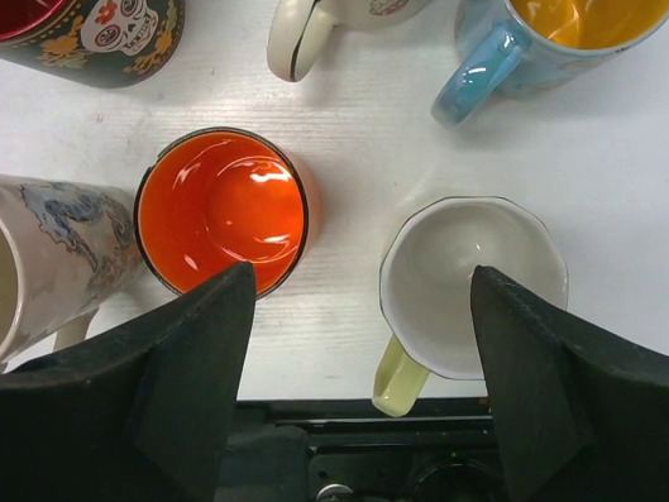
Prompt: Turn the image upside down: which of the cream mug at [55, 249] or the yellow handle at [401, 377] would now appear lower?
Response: The cream mug.

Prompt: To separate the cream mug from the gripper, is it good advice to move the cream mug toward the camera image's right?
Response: No.

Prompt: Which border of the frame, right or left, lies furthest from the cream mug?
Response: Right.

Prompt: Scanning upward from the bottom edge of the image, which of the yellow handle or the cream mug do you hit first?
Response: The yellow handle.

